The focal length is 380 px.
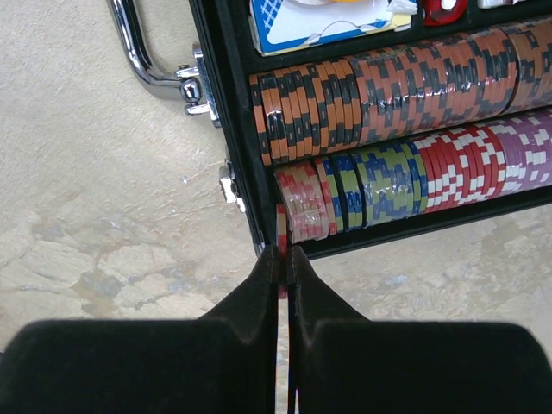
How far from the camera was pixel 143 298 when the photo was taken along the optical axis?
0.242m

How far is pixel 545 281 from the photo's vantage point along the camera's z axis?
28.3 centimetres

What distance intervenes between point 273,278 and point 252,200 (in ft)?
0.244

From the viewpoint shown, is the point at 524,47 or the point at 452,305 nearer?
the point at 524,47

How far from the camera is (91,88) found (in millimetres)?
178

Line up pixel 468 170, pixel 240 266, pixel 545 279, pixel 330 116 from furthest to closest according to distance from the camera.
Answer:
pixel 545 279 → pixel 240 266 → pixel 468 170 → pixel 330 116

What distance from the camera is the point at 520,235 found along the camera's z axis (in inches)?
10.11

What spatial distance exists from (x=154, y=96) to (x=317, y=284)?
126 millimetres

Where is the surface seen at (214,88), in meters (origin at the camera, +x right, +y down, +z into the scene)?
(-0.024, -0.047, 0.149)

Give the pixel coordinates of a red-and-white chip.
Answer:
(282,239)

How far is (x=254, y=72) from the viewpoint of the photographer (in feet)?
0.512

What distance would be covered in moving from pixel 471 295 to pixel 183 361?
298 millimetres

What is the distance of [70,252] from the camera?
8.63 inches

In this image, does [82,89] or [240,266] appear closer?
[82,89]

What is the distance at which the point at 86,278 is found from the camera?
0.751 feet

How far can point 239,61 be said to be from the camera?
140 millimetres

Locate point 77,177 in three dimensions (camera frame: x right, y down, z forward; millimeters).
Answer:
(-104, -15, 198)
